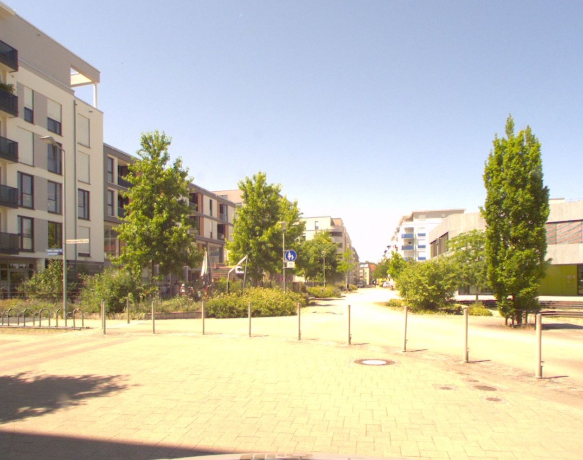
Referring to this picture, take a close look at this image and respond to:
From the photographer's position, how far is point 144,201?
21996mm

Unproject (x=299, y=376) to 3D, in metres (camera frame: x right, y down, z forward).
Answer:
(0.11, 2.36, 7.11)

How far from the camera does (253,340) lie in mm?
11489

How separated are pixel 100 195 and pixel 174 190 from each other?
17.6 meters

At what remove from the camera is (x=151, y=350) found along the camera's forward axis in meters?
9.95

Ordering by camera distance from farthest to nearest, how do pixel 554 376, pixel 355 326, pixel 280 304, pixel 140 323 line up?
pixel 280 304 → pixel 140 323 → pixel 355 326 → pixel 554 376

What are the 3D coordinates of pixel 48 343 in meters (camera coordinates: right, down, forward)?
(-6.36, 2.94, 11.17)

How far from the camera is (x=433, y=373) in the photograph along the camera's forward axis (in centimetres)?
733

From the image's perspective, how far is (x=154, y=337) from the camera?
486 inches

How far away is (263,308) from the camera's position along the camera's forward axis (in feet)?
67.2

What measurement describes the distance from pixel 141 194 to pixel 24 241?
42.3 feet

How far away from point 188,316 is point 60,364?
10241mm

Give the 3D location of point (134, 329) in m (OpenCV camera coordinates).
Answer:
(-5.22, 3.23, 14.29)

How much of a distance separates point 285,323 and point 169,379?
30.3 feet

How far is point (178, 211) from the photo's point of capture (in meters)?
21.7

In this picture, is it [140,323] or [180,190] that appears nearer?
[140,323]

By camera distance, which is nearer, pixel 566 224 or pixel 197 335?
pixel 197 335

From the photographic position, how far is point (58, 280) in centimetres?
2112

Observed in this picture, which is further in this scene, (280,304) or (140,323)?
(280,304)

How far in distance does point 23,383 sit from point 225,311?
41.2 ft

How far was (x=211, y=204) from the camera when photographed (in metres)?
59.9

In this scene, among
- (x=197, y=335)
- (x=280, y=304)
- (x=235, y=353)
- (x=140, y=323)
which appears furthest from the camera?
(x=280, y=304)

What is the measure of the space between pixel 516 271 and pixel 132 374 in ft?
39.6
